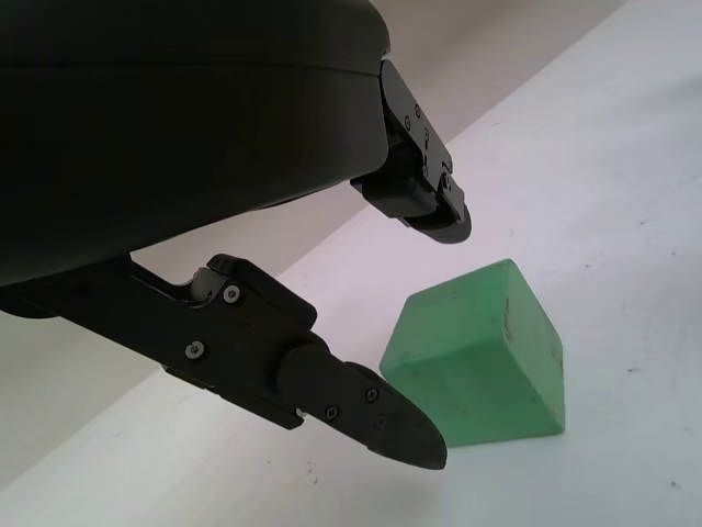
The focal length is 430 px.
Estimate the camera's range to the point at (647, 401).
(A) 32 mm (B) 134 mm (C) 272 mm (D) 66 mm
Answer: (B)
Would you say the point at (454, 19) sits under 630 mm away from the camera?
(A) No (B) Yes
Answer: (B)
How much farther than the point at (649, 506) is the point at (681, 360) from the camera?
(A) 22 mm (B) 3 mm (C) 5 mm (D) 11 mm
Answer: (A)
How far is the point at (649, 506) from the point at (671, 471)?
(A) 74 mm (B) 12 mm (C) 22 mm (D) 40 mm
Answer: (B)
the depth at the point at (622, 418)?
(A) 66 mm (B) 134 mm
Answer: (B)
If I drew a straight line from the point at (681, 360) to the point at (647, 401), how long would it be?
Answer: 18 mm
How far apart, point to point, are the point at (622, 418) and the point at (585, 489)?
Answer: 25 mm
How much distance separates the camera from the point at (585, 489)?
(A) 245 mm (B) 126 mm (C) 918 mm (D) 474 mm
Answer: (B)
